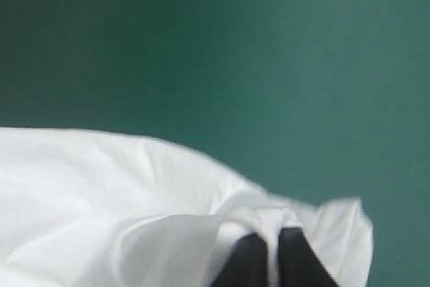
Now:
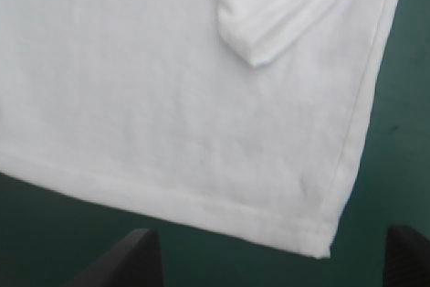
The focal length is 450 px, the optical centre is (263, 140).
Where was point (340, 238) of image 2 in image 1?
out of view
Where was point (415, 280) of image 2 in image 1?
on the gripper
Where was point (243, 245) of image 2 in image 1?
out of view
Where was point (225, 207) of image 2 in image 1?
out of view
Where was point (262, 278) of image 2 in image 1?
out of view
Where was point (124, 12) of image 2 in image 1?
out of view
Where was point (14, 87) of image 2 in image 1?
out of view
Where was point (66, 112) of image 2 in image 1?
out of view
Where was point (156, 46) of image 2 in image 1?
out of view
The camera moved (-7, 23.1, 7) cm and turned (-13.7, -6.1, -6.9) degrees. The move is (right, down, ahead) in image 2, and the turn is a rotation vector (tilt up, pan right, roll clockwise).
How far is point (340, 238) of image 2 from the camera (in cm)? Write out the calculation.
In image 1: out of view, so can't triangulate
Estimated depth ≈ 26.3 cm
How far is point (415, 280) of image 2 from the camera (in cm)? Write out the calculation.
In image 1: it moves with the camera, so can't triangulate
Estimated depth ≈ 9.9 cm
